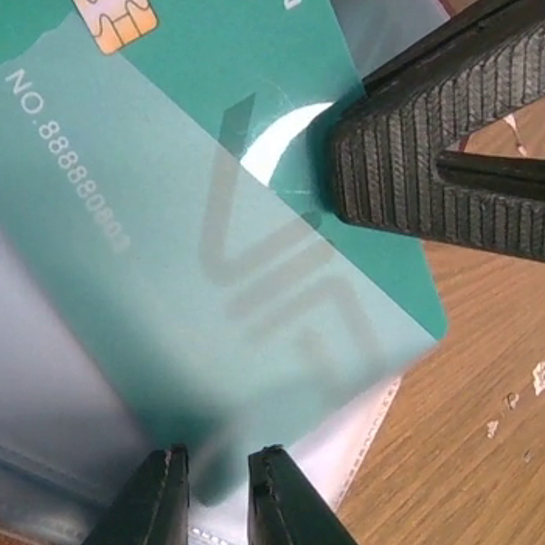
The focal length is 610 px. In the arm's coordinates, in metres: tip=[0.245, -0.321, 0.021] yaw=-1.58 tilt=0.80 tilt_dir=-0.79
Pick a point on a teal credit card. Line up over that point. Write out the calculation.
Teal credit card: pixel (129, 81)
Where the gripper would land: (205, 484)
Gap right in the image ~ -0.021 m
Gap up in the image ~ 0.058 m
Image right, in the arm's axes = (cos(yaw), sin(yaw)) = (cos(-1.58), sin(-1.58)) = (-0.009, -1.000)
Image up, in the arm's axes = (-sin(yaw), cos(yaw)) = (1.000, -0.009)
Move = gap right * image right + gap up * image up = -0.021 * (-0.009, -1.000) + 0.058 * (1.000, -0.009) = (0.058, 0.020) m
New position = tip + move = (0.245, -0.321) + (0.058, 0.020) = (0.303, -0.301) m
Distance to move = sqrt(0.058**2 + 0.020**2) = 0.061 m
Lined up already (within 0.02 m)? 0.061 >= 0.02, so no
